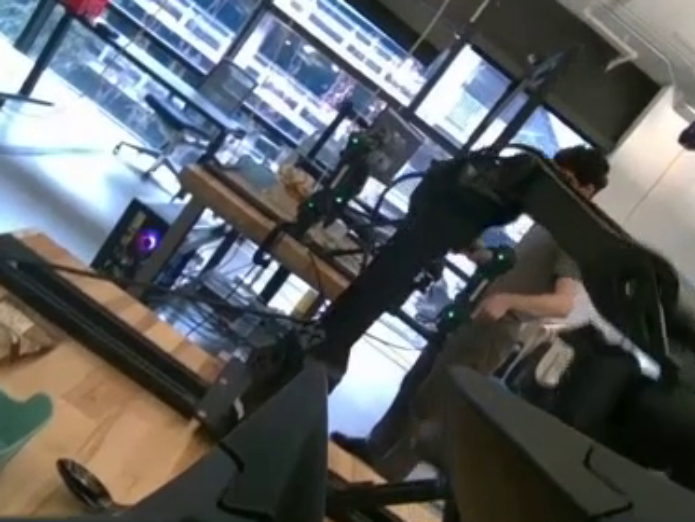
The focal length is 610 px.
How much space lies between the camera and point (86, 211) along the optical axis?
10.840ft

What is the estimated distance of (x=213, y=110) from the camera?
412.1cm

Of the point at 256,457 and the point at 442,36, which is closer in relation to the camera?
the point at 256,457

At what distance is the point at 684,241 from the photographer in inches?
169.63

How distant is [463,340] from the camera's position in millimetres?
2190

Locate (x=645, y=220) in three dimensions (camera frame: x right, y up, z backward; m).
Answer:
(2.142, 0.284, -4.371)

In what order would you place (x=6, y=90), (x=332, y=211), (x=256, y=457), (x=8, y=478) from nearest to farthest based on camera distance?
(x=256, y=457) → (x=8, y=478) → (x=332, y=211) → (x=6, y=90)

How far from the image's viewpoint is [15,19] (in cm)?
420.5

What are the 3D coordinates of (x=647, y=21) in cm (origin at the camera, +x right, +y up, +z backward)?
(195.8, 156.0, -402.0)

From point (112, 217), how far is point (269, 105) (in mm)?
1352

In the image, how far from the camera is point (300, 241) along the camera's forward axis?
195.6cm

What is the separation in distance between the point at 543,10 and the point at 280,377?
4.466m

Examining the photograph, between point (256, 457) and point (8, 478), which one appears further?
point (8, 478)

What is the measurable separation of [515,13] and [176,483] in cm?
489.4

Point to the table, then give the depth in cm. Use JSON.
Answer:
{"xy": [135, 342], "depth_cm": 74.3}

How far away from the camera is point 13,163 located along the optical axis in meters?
3.245

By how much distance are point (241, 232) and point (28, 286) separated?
119.1cm

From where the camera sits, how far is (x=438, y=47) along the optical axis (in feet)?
14.445
